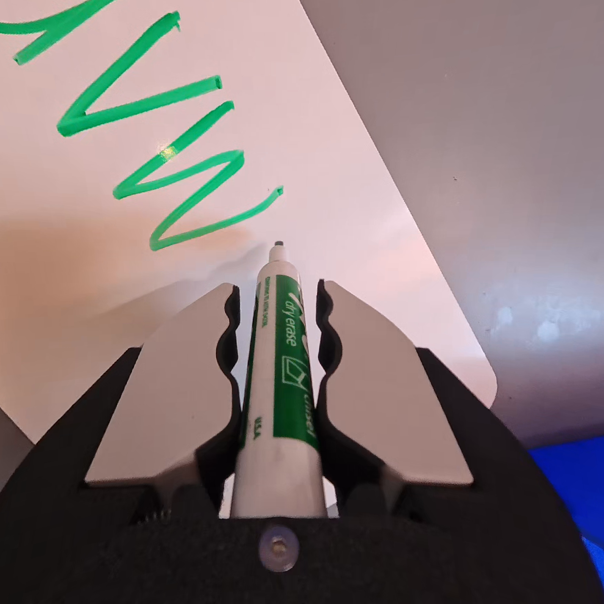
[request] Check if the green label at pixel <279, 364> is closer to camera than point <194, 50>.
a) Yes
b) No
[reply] a
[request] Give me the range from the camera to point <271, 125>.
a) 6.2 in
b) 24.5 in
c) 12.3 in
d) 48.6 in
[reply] a
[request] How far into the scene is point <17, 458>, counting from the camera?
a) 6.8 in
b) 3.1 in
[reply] a
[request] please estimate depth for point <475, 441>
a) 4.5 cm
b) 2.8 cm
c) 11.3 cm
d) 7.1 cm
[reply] d
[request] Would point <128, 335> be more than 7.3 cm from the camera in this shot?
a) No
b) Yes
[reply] b
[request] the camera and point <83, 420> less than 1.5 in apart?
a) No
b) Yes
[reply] a
